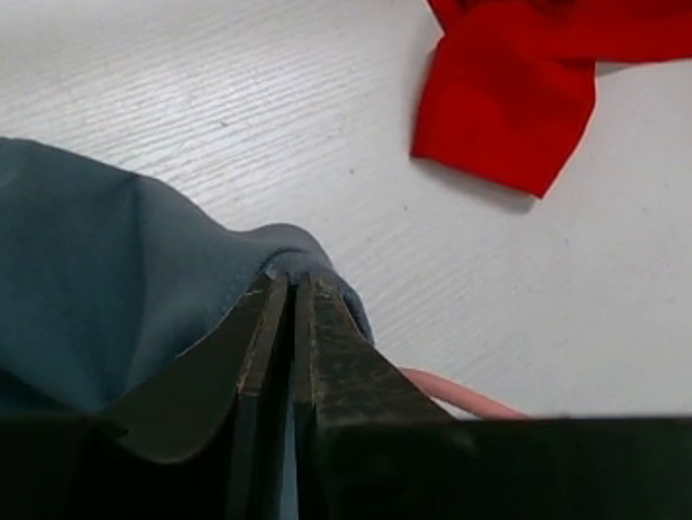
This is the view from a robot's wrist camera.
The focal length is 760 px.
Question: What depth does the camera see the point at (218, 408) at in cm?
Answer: 8.2

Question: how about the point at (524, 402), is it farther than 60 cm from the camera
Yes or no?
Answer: No.

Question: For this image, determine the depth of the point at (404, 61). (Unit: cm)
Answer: 33.7

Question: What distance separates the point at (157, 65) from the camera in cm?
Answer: 29.6

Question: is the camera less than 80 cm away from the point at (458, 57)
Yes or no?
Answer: Yes.

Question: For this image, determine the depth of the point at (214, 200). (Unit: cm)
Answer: 29.5

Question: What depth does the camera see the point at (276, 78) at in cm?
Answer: 31.3

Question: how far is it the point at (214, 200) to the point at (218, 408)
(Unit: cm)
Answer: 22.0

